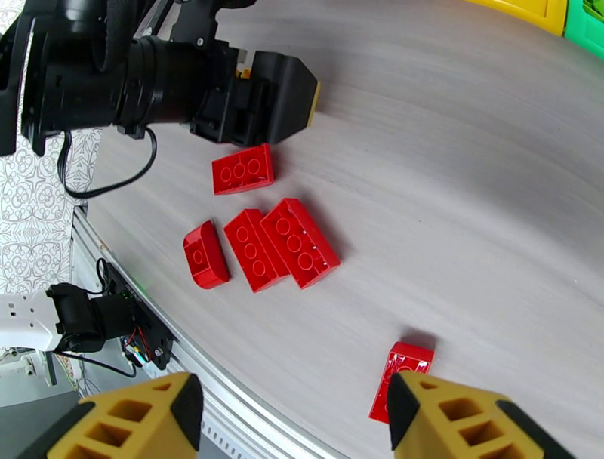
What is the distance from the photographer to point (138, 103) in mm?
147

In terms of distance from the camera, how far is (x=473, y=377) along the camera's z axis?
0.192 m

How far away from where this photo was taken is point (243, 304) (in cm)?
30.0

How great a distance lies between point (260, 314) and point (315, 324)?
0.193ft

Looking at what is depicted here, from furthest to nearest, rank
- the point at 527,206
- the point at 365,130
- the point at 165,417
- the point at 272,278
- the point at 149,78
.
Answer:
1. the point at 272,278
2. the point at 365,130
3. the point at 527,206
4. the point at 149,78
5. the point at 165,417

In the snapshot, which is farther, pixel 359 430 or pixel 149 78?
pixel 359 430

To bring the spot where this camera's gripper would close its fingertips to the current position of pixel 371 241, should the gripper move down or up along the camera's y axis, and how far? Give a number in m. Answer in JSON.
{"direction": "up", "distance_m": 0.042}

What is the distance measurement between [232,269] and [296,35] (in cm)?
23.4

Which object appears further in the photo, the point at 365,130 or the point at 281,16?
the point at 281,16

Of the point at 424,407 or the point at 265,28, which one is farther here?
the point at 265,28

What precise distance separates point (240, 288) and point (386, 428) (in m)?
0.190

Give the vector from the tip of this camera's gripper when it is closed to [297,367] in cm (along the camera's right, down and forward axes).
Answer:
(-0.5, 7.4, 18.2)

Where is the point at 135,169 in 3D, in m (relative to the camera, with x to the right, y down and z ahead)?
(-0.231, -0.087, 0.396)

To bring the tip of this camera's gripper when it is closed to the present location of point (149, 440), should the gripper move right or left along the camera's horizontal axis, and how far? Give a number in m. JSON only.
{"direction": "left", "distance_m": 0.036}

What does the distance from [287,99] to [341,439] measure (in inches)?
11.44

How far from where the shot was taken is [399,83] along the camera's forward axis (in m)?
0.213

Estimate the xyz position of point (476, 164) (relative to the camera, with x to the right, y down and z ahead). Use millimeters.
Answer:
(120, -46, 190)

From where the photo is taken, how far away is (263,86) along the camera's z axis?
178 millimetres

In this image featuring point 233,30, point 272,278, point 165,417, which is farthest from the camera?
point 233,30

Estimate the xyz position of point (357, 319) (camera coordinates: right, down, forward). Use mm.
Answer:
(45, 69, 241)

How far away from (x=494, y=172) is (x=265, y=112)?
158 millimetres

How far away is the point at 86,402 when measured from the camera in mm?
59

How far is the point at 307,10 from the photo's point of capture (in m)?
0.248

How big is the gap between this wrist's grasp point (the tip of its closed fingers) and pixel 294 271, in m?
0.151

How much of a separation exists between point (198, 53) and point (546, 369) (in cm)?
32.4

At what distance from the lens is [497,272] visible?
0.185 m

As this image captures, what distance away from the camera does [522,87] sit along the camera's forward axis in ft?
0.535
